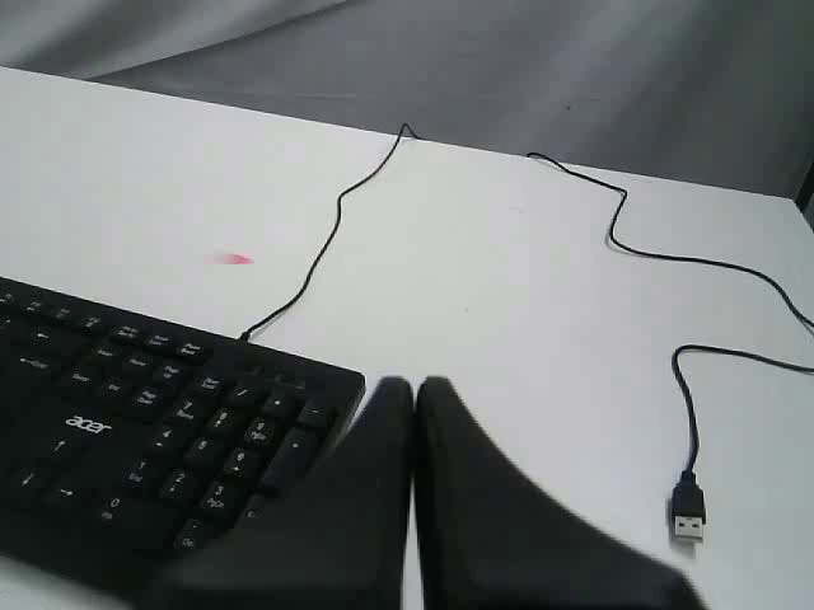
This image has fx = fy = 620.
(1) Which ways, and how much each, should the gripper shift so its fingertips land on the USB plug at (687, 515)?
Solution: Right by 13.9 centimeters, then down by 14.6 centimeters, then forward by 15.0 centimeters
